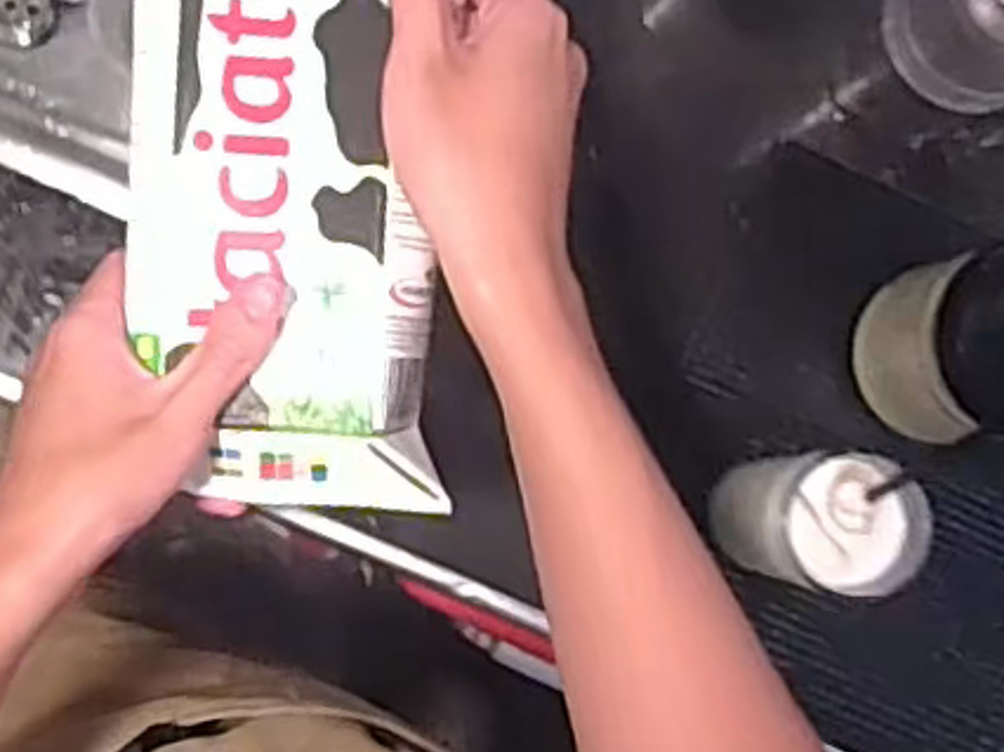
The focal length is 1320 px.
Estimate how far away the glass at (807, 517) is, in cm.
67.7
